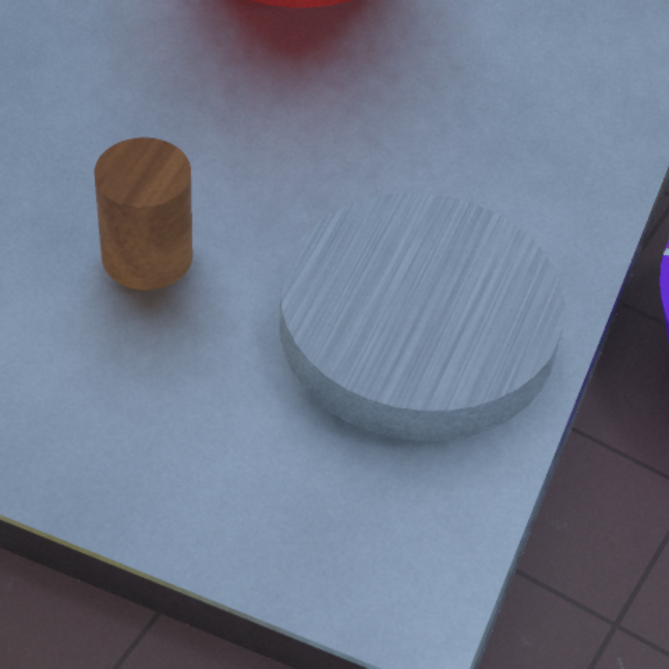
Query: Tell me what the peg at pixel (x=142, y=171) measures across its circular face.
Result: around 0.016 metres
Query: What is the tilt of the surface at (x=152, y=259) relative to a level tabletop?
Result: around 90°
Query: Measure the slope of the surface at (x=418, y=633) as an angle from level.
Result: around 0°
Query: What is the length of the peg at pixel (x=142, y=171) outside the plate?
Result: around 0.021 metres
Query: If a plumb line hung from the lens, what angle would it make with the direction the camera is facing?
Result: around 39°
